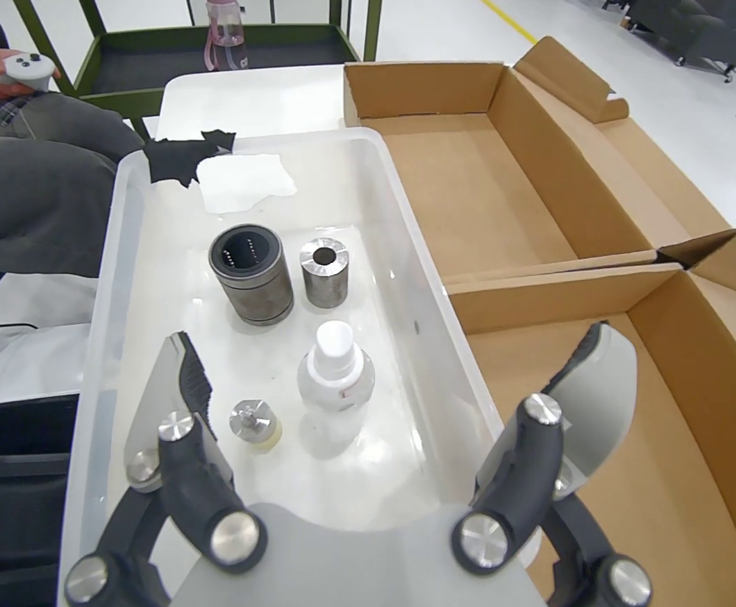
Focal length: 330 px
<question>How do point column 377, row 32 and point column 120, row 218 compare, which is closer to the camera? Answer in a sentence.</question>
<answer>Point column 120, row 218 is nearer the lens.</answer>
<question>Which is the closer of the two, point column 379, row 3 or point column 29, row 259? Tell me briefly.</question>
<answer>Point column 29, row 259, I think.</answer>
<question>In three-dimensional space, how far apart are point column 120, row 218 and point column 379, row 3? [mm] Tell me briefly.</question>
<answer>Just about 734 millimetres.</answer>
<question>Is the distance from the camera to point column 694, row 1 greater than the distance to point column 199, row 323?</question>
<answer>yes</answer>
<question>Depth reading at point column 332, row 45? [mm] Tell me briefly.</question>
<answer>Depth: 954 millimetres.</answer>
